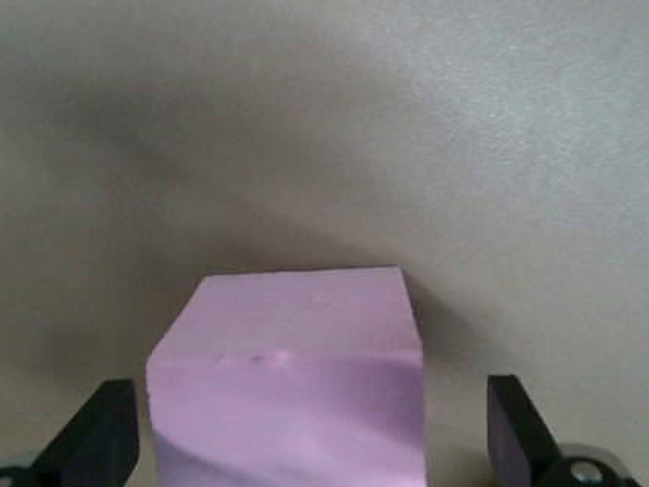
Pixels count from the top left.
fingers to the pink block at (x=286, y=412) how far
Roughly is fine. 4cm.
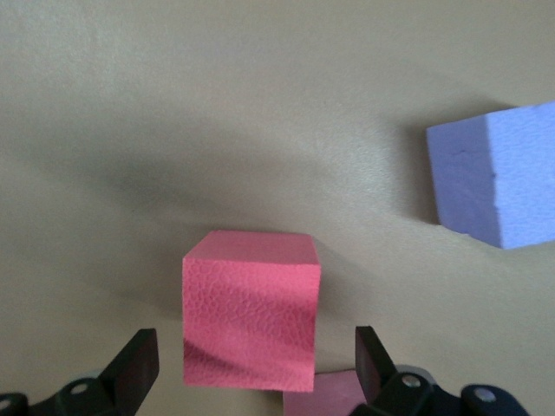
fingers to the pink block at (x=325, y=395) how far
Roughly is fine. 7cm.
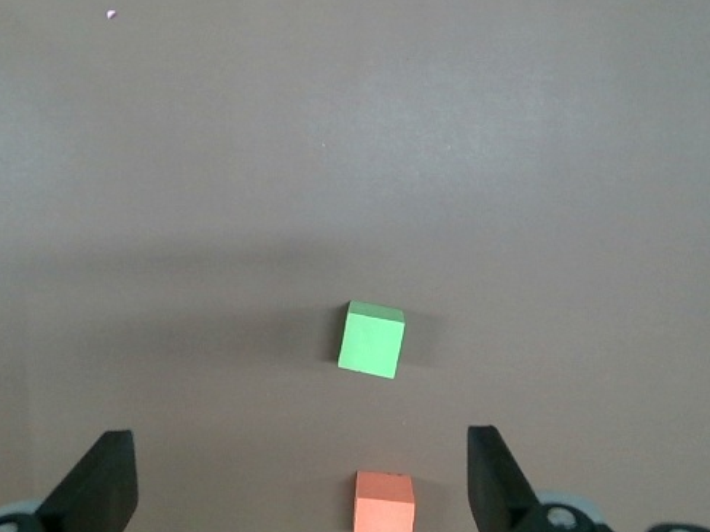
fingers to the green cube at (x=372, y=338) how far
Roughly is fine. 42cm.
